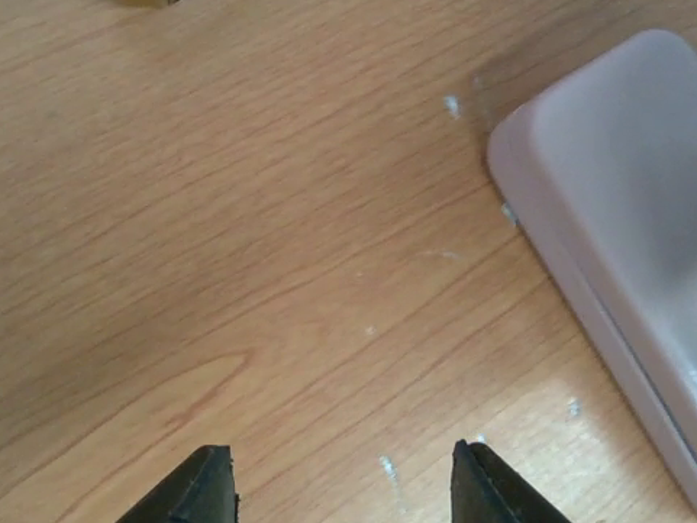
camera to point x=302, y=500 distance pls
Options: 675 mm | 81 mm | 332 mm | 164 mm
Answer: 164 mm
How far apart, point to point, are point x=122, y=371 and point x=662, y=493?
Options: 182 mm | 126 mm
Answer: 182 mm
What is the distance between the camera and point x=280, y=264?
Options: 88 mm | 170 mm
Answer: 170 mm
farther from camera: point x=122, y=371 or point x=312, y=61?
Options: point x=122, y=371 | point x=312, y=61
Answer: point x=312, y=61
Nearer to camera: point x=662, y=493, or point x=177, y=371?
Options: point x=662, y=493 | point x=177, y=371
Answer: point x=177, y=371
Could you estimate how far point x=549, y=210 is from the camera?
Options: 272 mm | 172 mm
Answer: 172 mm
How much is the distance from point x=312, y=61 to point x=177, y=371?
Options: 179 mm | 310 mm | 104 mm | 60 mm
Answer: 104 mm
